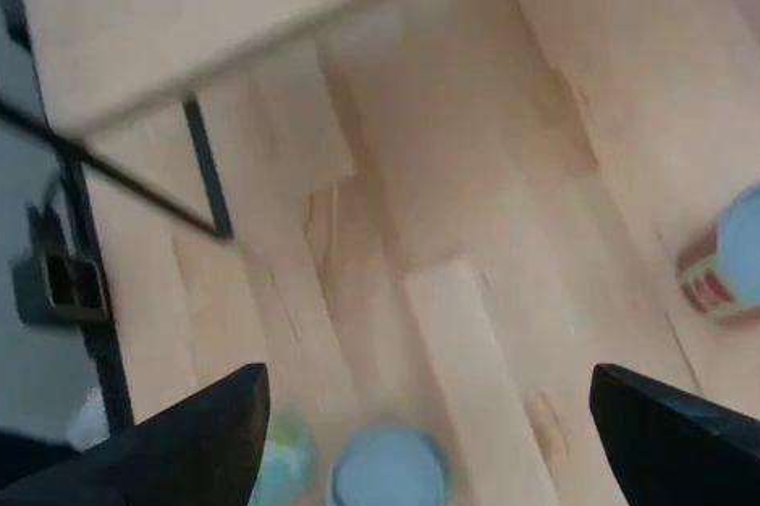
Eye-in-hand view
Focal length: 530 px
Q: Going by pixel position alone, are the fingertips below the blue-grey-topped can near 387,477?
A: No.
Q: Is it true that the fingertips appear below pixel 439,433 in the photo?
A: No.
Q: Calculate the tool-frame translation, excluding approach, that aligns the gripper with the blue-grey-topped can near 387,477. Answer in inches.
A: Move 0.5 inches left and 5.1 inches down.
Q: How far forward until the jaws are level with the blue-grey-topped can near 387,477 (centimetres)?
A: Roughly 12.4 centimetres.
